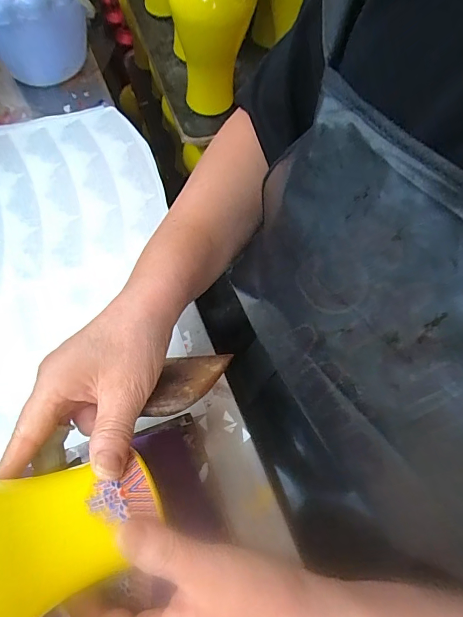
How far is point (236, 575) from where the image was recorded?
20.2 centimetres

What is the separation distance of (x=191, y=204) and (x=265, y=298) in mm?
97

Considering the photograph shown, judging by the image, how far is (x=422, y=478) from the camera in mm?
224

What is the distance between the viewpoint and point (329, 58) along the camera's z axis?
0.720ft

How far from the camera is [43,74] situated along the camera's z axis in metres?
0.53

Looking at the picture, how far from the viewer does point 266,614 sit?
0.20 meters

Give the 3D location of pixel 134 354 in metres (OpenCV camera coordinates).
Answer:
(-0.060, 0.029, 0.240)

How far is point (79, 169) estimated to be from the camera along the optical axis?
1.544 ft

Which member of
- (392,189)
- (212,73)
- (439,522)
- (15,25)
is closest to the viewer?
(392,189)

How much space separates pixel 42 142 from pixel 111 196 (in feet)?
0.42

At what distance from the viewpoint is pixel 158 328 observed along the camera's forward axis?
251 millimetres

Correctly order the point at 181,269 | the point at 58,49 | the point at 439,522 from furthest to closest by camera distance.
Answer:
the point at 58,49
the point at 181,269
the point at 439,522

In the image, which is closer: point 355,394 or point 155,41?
point 355,394

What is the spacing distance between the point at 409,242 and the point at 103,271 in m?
0.30

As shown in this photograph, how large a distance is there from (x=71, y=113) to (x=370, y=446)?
510mm

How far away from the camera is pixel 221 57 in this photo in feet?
1.84

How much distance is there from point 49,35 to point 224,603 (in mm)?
584

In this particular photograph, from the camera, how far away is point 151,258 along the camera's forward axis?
0.28 m

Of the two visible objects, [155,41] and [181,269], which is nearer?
[181,269]

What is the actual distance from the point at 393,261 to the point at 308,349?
72mm

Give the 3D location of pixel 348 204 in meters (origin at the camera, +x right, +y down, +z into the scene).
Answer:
(0.056, -0.050, 0.217)

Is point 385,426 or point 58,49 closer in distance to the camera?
point 385,426

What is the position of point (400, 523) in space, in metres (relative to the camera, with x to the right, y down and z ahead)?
(0.097, 0.127, 0.242)
